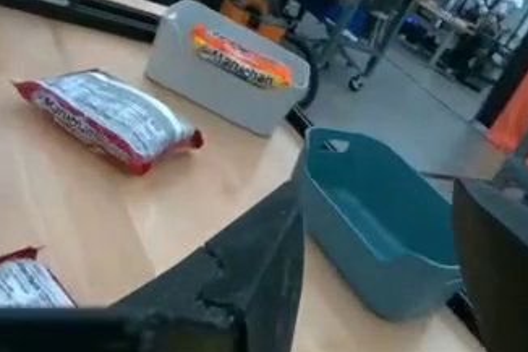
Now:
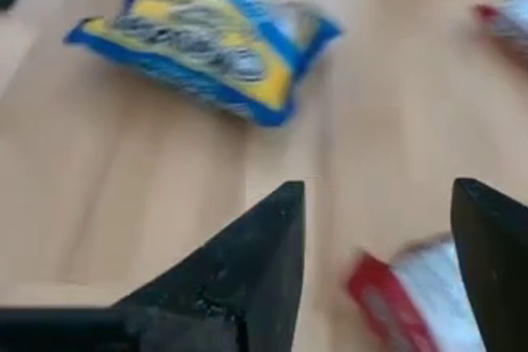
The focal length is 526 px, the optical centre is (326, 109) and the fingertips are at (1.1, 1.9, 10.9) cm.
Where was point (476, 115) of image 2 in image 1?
[6, 181]
